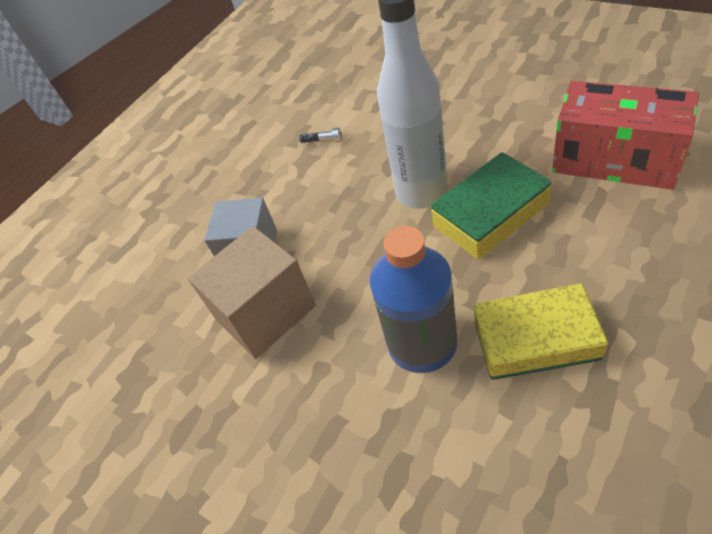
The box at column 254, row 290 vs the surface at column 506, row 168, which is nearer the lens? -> The box at column 254, row 290, by the look of it.
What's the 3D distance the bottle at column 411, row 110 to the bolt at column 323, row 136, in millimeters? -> Looks like 213 millimetres.
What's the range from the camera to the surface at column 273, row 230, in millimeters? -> The depth is 653 millimetres.
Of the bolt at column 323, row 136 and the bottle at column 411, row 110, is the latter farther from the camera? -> No
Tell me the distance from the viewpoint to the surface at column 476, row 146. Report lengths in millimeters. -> Looks like 693 millimetres.
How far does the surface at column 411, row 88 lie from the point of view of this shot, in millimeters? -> About 532 millimetres from the camera.
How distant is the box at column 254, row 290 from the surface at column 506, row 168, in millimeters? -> Just about 294 millimetres.
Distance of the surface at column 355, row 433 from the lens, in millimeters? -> Depth: 506 millimetres.
